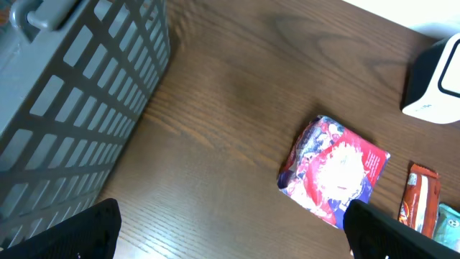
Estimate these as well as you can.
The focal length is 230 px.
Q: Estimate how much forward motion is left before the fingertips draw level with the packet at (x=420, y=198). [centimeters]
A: 21.4 cm
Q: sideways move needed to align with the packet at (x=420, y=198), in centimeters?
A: right: 30.4 cm
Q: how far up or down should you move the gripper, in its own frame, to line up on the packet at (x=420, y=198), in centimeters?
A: down: 19.0 cm
